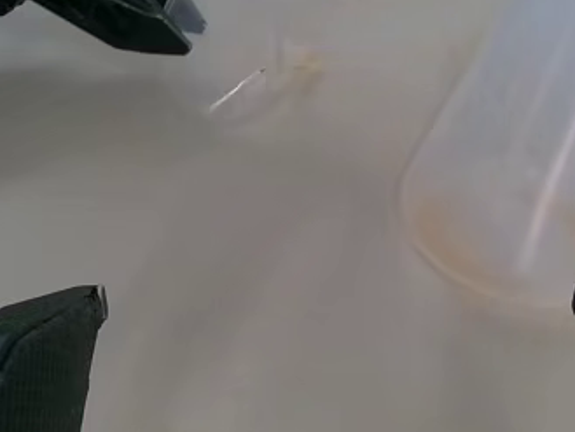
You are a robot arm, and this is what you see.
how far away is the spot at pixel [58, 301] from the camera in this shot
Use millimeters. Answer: Around 92 millimeters.
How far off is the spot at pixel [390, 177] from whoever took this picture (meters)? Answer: Estimated at 0.295 meters.
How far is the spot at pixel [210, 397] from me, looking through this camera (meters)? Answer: Roughly 0.201 meters.
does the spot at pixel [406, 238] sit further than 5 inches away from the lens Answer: Yes
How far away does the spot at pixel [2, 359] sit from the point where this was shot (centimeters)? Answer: Looks like 7.0 centimeters.
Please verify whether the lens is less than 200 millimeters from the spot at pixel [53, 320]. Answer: Yes
